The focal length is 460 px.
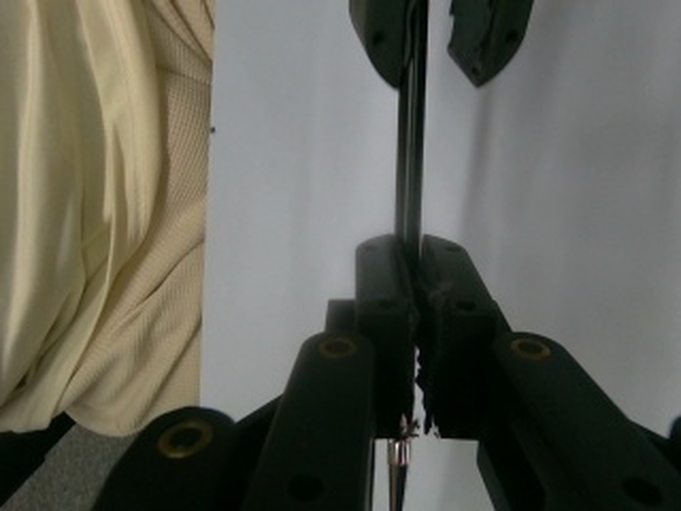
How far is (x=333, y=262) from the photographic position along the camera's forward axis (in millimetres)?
194

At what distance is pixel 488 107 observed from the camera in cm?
17.7

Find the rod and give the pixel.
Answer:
(407, 160)

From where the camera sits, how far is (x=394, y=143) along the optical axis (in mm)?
184

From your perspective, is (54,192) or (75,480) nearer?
(54,192)

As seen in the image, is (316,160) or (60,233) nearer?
(316,160)

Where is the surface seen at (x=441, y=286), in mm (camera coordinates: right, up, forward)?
(18, -5, 81)

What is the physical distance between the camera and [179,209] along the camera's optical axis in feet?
0.84

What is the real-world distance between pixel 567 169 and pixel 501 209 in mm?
29

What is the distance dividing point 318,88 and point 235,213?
6.2 centimetres

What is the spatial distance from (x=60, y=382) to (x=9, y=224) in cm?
10.2

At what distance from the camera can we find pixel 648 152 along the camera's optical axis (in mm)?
172

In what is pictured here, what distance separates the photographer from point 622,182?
6.86 inches

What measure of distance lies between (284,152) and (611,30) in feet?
0.44

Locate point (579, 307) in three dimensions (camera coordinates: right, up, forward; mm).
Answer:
(97, -21, 183)

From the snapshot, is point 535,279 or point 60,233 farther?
point 60,233

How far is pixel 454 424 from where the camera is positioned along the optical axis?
79mm

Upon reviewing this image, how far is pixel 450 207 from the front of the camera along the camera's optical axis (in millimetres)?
185
